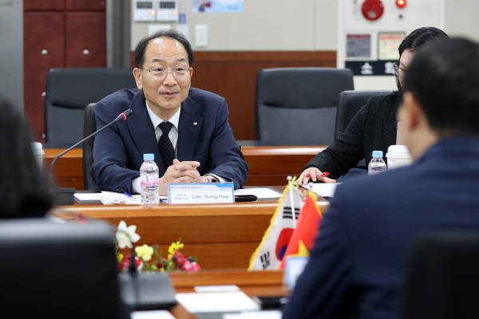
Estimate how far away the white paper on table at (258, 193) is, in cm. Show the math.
Edge pixels: (234, 193), (281, 193)
True span ≈ 17.0 cm
Span in pixels = 281 − 234 = 47 px
Focal length ≈ 1390 px
Distance from the camera = focal length × true span ÷ span in pixels = 1390 × 17.0 ÷ 47 = 502.8 cm
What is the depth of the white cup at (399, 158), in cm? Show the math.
Edge pixels: (385, 156), (411, 156)
True span ≈ 8.0 cm
Span in pixels = 411 − 385 = 26 px
Distance from the camera = focal length × true span ÷ span in pixels = 1390 × 8.0 ÷ 26 = 427.7 cm
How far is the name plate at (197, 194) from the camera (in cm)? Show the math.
Edge pixels: (167, 194), (234, 192)
True span ≈ 20.3 cm
Span in pixels = √((234 − 167)² + (194 − 192)²) = 67 px
Distance from the camera = focal length × true span ÷ span in pixels = 1390 × 20.3 ÷ 67 = 421.1 cm
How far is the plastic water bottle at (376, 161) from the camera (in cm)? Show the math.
Edge pixels: (375, 150), (375, 173)
True span ≈ 8.1 cm
Span in pixels = 173 − 150 = 23 px
Distance from the camera = focal length × true span ÷ span in pixels = 1390 × 8.1 ÷ 23 = 489.5 cm
